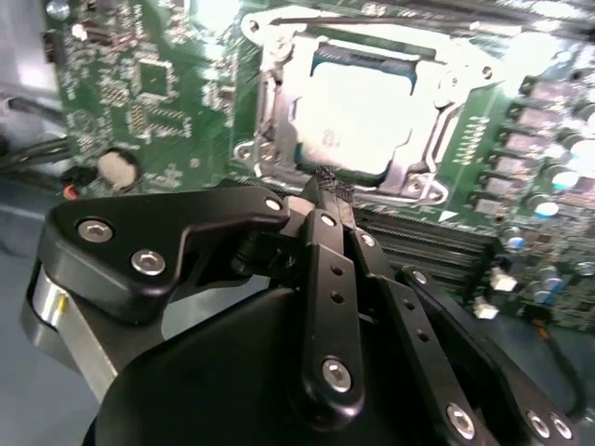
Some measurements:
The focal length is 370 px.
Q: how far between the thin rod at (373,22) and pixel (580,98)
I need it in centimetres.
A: approximately 8.6cm
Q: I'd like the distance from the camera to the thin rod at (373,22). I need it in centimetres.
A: approximately 13.9cm
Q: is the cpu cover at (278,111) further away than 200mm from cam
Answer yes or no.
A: no
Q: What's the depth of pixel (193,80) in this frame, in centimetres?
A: approximately 16.5cm
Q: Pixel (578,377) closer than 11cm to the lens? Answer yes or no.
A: no
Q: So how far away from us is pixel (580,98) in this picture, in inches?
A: approximately 5.6in
